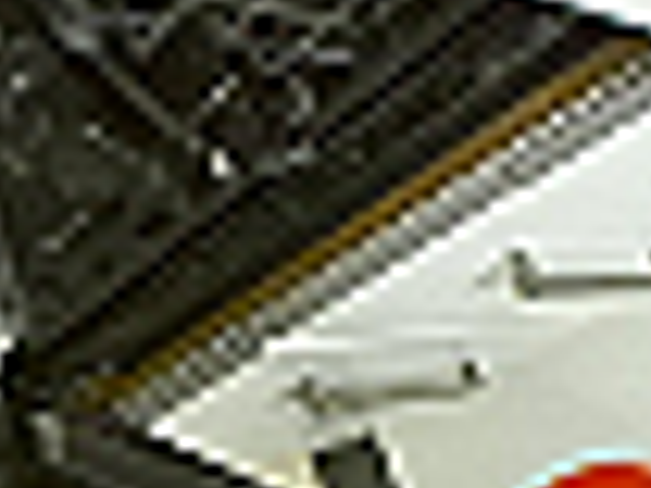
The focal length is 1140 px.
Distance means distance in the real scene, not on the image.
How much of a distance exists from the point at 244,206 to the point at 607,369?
0.553 m

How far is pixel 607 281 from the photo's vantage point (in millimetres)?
898

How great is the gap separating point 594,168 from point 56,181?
55.0cm

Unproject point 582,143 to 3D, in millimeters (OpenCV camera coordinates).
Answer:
(151, -58, 679)

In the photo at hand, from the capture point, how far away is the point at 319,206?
779mm

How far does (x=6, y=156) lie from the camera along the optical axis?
1.068 meters

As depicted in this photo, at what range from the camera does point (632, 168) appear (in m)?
0.750

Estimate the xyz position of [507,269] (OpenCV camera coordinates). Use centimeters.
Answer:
(13.8, 2.0, 86.7)

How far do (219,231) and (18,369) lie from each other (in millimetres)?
260

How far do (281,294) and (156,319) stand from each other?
0.409ft

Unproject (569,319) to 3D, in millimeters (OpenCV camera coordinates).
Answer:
(245, 77, 1141)

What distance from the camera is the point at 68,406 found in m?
0.917

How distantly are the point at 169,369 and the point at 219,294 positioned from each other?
0.265 feet

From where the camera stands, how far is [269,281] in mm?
816

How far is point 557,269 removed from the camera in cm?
92.2

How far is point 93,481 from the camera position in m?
0.842

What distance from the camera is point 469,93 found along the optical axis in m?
0.698
